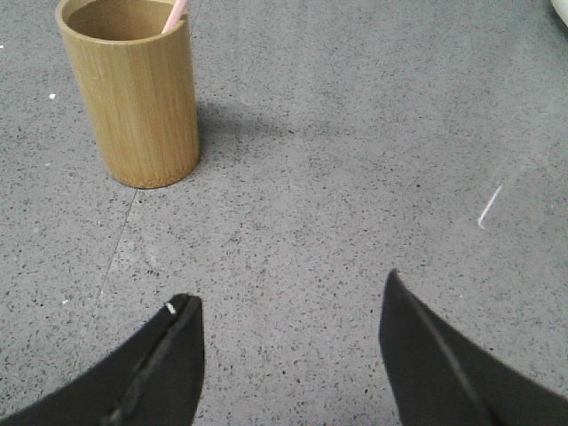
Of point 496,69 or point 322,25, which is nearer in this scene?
point 496,69

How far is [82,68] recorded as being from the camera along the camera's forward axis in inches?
11.08

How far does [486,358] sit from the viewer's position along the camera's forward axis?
0.257 feet

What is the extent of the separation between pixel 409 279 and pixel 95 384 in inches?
11.08

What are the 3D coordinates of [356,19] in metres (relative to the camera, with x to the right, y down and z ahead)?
(0.097, -0.236, 0.568)

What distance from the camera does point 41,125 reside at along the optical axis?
0.40 m

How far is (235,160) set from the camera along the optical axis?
1.280ft

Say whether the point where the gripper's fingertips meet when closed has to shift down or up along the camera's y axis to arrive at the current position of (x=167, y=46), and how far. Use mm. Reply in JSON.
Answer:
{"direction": "up", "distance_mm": 131}

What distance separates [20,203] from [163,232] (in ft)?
0.38

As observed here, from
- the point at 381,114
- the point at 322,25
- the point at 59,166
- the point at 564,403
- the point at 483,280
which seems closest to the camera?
the point at 564,403

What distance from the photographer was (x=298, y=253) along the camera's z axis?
1.088ft

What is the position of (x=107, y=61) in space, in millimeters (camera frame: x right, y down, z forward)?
(-106, -86, 269)

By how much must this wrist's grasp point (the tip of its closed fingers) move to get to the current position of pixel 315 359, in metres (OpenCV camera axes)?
(0.019, 0.069, 0.165)

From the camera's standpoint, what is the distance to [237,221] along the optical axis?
13.67 inches

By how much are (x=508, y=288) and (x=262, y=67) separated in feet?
1.08

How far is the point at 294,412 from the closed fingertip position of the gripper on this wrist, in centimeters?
17.1

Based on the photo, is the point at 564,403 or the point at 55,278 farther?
the point at 55,278

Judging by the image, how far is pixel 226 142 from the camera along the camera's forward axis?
0.41 m

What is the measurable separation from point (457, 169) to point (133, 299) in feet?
0.98

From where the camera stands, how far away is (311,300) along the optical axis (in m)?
0.31

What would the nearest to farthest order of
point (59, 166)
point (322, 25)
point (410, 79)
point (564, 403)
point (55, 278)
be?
point (564, 403)
point (55, 278)
point (59, 166)
point (410, 79)
point (322, 25)

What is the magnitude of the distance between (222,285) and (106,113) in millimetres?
144

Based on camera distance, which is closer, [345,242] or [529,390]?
[529,390]

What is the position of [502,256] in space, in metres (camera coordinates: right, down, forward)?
(0.172, 0.042, 0.342)

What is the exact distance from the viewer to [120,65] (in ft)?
0.89

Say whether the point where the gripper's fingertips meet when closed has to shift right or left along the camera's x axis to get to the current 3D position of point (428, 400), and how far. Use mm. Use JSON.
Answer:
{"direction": "right", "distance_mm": 25}
